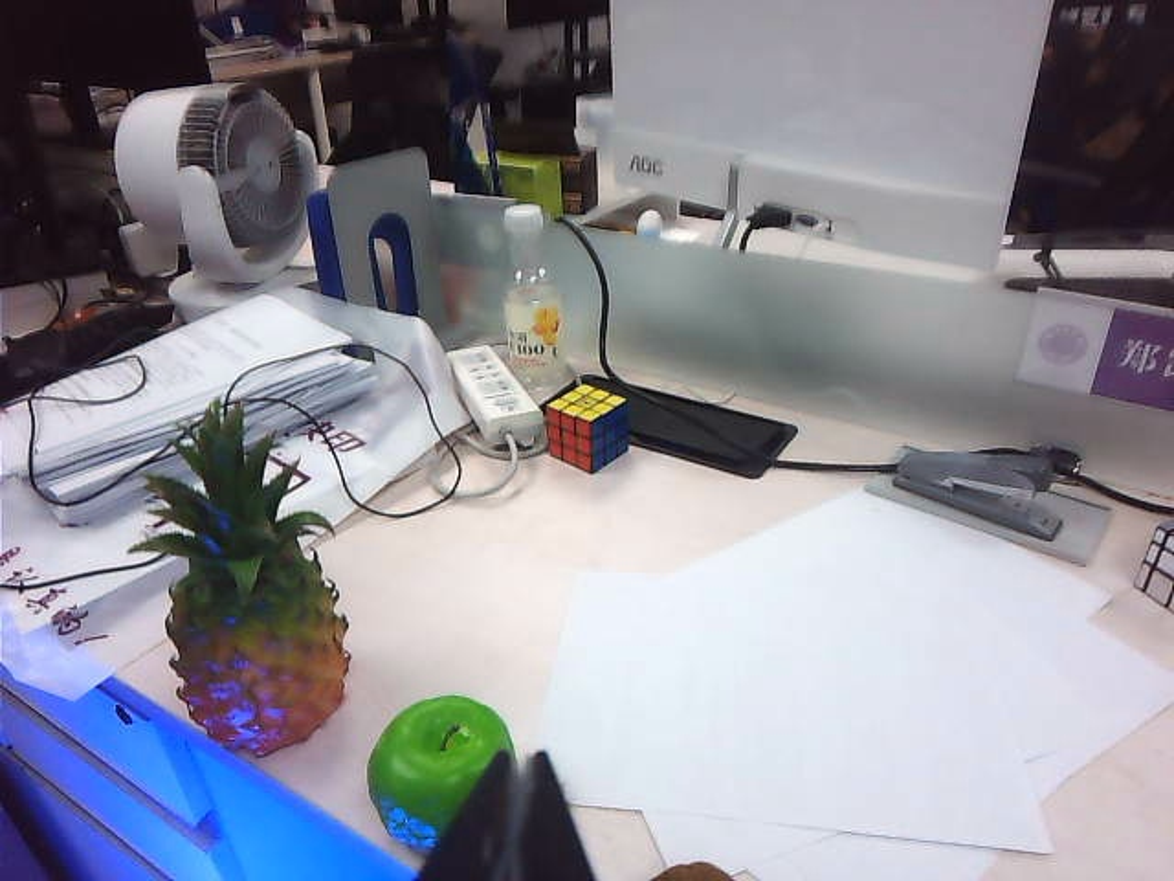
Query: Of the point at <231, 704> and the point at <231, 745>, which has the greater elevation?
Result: The point at <231, 704>.
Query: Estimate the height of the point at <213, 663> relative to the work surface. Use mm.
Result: ~88 mm.
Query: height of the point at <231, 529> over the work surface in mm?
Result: ~162 mm.
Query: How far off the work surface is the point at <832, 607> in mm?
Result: ~0 mm.
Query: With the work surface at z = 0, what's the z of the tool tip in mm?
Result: ~361 mm.
